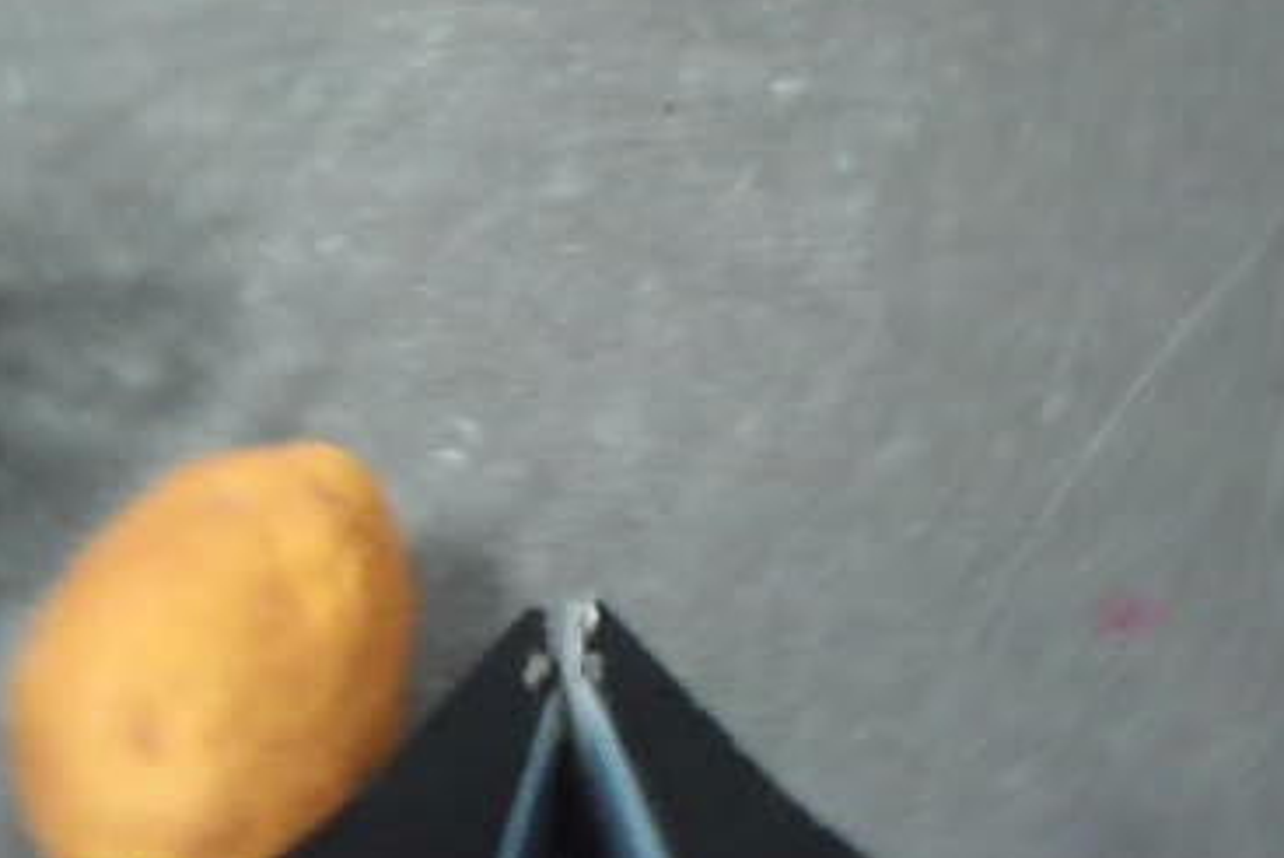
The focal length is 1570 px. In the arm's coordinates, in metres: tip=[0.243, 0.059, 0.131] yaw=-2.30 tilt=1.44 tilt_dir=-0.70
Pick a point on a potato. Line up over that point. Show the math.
Potato: at (208, 674)
Where the gripper would land: below the image
Error right in the image ≈ -0.073 m
Error up in the image ≈ 0.093 m
Image right, in the arm's axes = (cos(yaw), sin(yaw)) = (cos(-2.30), sin(-2.30)) = (-0.666, -0.746)
Image up, in the arm's axes = (-sin(yaw), cos(yaw)) = (0.746, -0.666)
Move = error right · image right + error up · image up = -0.073 · (-0.666, -0.746) + 0.093 · (0.746, -0.666) = (0.118, -0.007) m
New position = tip + move = (0.243, 0.059) + (0.118, -0.007) = (0.361, 0.052) m
Distance to move = √(0.118² + (-0.007)²) = 0.118 m
Already lined up (within 0.02 m)? 0.118 ≥ 0.02, so no
